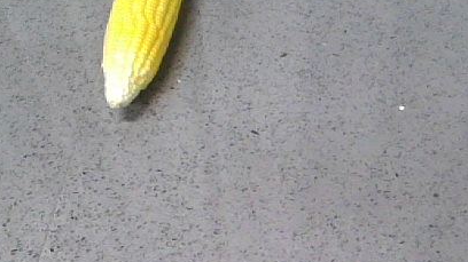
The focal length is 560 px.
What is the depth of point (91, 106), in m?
0.411
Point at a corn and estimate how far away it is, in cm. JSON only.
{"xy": [143, 13], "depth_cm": 41.6}
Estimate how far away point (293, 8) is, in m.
0.483
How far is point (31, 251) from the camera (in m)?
0.331
